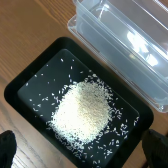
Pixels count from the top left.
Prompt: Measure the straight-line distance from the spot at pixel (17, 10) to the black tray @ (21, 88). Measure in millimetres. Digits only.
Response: 202

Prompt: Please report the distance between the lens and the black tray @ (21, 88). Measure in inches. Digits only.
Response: 12.9

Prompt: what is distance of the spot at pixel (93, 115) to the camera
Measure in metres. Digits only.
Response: 0.340

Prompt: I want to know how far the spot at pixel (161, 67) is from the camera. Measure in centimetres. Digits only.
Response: 39.6

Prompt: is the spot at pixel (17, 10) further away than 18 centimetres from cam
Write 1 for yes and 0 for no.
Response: 1

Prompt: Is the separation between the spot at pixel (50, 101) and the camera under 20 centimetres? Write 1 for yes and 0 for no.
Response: 0

